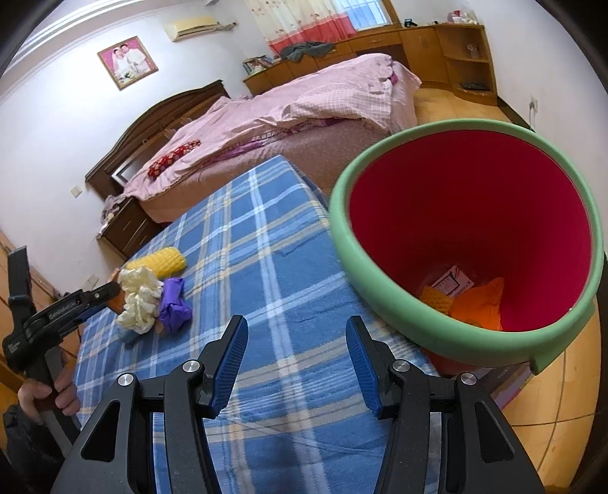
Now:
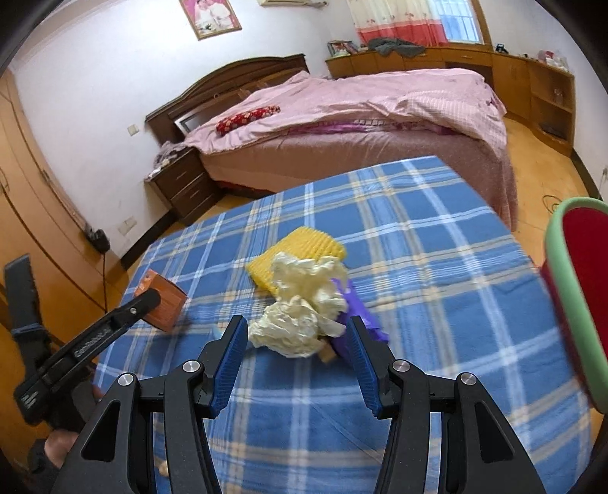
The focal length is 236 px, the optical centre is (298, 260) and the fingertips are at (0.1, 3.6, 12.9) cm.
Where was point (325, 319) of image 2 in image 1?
[142, 302]
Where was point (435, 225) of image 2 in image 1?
[247, 218]
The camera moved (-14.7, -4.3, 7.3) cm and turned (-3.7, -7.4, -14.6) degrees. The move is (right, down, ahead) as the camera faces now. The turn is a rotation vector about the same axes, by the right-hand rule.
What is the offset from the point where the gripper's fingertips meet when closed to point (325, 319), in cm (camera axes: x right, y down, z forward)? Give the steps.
In image 1: (142, 302)
Lens distortion: too large to triangulate
Depth by eye ≈ 13.7 cm
Right of the camera ≈ 1.6 cm
Down from the camera ≈ 3.6 cm
Offset = (right, down, depth) - fingertips = (1.6, 3.6, 13.7) - (0.1, 3.6, 12.9) = (1.5, 0.0, 0.8) cm
Between the fingers? maybe
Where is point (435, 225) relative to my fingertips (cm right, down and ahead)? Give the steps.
In image 1: (247, 218)
Lens distortion: too large to triangulate
Depth by eye ≈ 20.6 cm
Right of the camera ≈ 13.7 cm
Down from the camera ≈ -3.4 cm
Offset = (right, down, depth) - fingertips = (13.7, -3.4, 20.6) - (0.1, 3.6, 12.9) = (13.6, -7.0, 7.7) cm
Between the fingers? no
